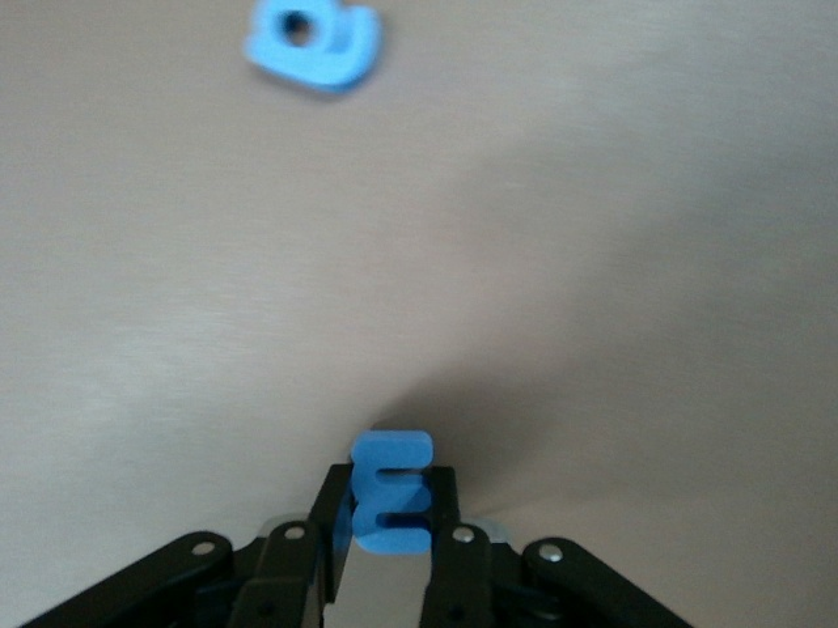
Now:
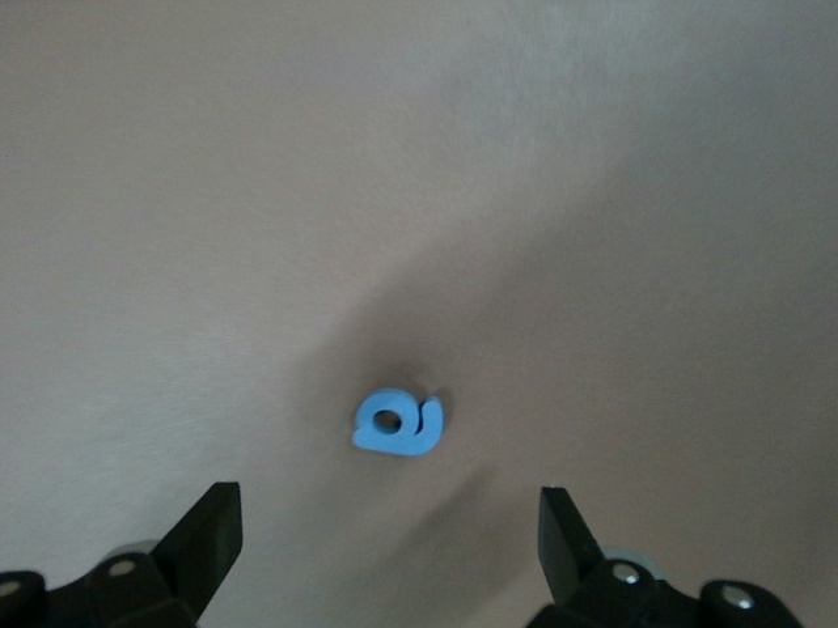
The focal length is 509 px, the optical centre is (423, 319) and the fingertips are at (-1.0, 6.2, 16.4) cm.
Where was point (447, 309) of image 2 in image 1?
out of view
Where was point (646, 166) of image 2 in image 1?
out of view
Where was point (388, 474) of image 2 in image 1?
[289, 125]
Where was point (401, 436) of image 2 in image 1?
[313, 52]
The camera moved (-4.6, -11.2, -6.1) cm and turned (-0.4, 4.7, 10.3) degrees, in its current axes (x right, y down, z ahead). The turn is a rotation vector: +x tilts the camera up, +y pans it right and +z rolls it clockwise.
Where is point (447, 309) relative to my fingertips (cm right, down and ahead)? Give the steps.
Match in image 1: out of view, so can't triangulate
Depth by eye ≈ 19.4 cm
Right of the camera = (x - centre x) · depth / focal length = (447 - 423) · 19.4 / 509 = 0.9 cm
Down from the camera = (y - centre y) · depth / focal length = (309 - 319) · 19.4 / 509 = -0.4 cm
From the fingertips = (right, down, depth) - fingertips = (0.9, -0.4, 19.4) - (-1.0, 6.2, 16.4) = (1.9, -6.6, 3.0) cm
Would the fingertips close on that exact spot? no
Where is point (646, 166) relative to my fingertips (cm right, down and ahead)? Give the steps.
Match in image 1: out of view, so can't triangulate
Depth by eye ≈ 18.8 cm
Right of the camera = (x - centre x) · depth / focal length = (646 - 423) · 18.8 / 509 = 8.2 cm
Down from the camera = (y - centre y) · depth / focal length = (166 - 319) · 18.8 / 509 = -5.7 cm
From the fingertips = (right, down, depth) - fingertips = (8.2, -5.7, 18.8) - (-1.0, 6.2, 16.4) = (9.2, -11.9, 2.4) cm
Would the fingertips close on that exact spot? no
